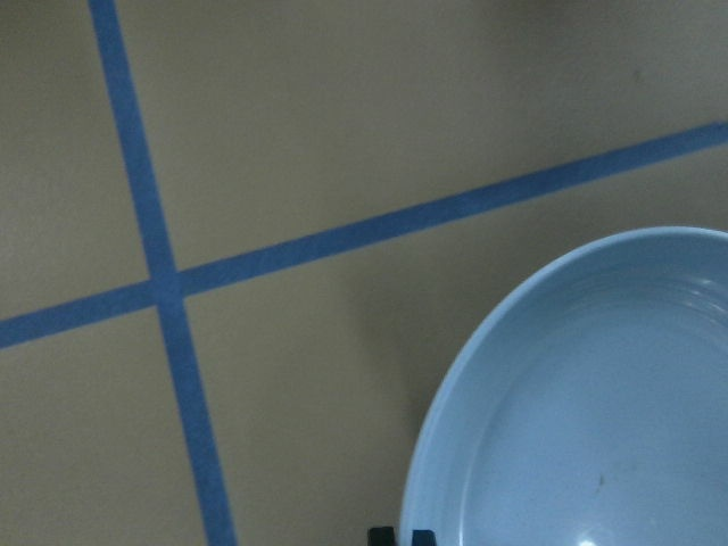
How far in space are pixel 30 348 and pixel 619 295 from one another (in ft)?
0.743

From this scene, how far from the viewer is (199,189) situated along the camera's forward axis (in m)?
0.219

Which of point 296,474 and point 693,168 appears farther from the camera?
point 693,168

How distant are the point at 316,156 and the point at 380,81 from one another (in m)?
0.044

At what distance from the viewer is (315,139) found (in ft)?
0.749

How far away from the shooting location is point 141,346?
0.708ft

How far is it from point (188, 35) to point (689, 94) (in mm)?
232

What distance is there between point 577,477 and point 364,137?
0.159 meters

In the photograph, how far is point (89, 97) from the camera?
0.738ft

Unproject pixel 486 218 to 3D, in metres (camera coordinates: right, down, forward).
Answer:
(0.054, -0.025, 0.233)

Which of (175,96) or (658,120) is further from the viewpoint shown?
(658,120)

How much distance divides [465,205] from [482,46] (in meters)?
0.074

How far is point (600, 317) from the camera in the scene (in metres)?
0.197

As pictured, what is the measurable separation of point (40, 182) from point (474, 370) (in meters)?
0.187

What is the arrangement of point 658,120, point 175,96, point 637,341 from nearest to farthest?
point 637,341 < point 175,96 < point 658,120

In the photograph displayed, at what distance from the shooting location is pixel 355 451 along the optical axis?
0.218 metres

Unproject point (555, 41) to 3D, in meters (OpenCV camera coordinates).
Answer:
(0.088, -0.108, 0.243)

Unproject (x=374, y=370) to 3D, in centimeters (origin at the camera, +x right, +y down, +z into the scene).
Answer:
(0.4, 3.9, 22.1)

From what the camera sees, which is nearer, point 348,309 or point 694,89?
point 348,309

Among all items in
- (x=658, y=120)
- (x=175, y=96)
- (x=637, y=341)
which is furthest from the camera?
(x=658, y=120)

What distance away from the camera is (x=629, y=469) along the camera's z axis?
0.645 feet

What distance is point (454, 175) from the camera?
234 mm

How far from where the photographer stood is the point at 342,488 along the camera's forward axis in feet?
0.710
